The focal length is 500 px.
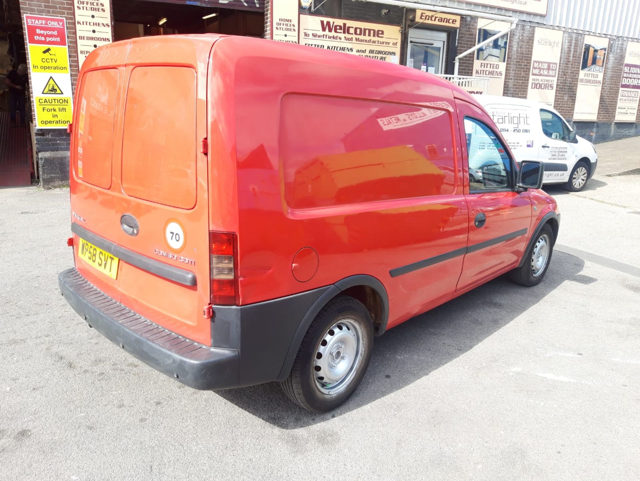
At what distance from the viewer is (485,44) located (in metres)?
13.0

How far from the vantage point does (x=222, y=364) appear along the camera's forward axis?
7.89 ft

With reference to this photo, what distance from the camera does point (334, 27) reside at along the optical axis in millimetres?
11289

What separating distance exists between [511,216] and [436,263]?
118cm

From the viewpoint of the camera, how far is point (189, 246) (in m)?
2.45

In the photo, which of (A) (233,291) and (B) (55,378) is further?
(B) (55,378)

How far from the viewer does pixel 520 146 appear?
1004 cm

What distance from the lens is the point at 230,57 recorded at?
226cm

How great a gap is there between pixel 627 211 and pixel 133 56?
9.46m

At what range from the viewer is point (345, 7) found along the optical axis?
11.4 meters

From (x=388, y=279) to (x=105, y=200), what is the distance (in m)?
1.77

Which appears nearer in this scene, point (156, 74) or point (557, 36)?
point (156, 74)

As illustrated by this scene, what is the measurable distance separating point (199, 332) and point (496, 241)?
2732 mm

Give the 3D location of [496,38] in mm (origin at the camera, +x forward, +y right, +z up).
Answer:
(13227, 4629, 5290)

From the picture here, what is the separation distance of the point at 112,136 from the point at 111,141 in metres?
0.03

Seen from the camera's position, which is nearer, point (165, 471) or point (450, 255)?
point (165, 471)

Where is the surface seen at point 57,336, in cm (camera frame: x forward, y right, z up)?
(377, -196, -72)

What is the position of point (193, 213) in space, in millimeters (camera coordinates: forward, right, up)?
(2389, -599, 127)

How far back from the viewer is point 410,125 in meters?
3.20

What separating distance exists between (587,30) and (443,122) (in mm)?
14886

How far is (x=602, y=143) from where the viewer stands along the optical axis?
16734 millimetres

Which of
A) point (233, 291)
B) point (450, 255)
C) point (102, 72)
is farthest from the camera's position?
point (450, 255)

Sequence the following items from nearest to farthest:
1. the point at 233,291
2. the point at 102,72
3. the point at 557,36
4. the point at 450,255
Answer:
the point at 233,291
the point at 102,72
the point at 450,255
the point at 557,36
